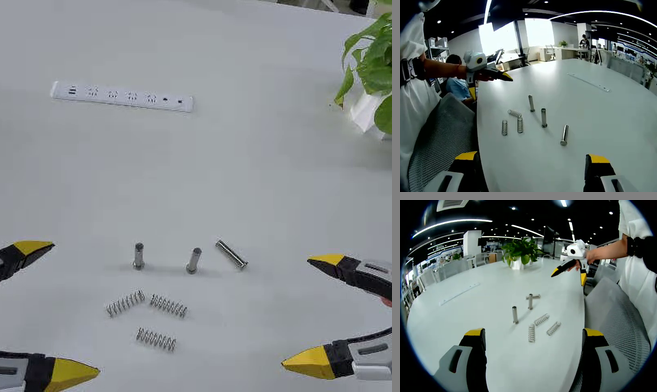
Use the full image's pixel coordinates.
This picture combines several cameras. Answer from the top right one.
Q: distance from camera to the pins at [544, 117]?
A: 0.242 m
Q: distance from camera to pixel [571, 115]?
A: 0.281 m
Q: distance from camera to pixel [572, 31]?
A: 4.499 m
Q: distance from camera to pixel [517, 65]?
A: 2.627 m
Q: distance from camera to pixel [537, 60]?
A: 4.789 m
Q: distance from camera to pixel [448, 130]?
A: 0.196 m
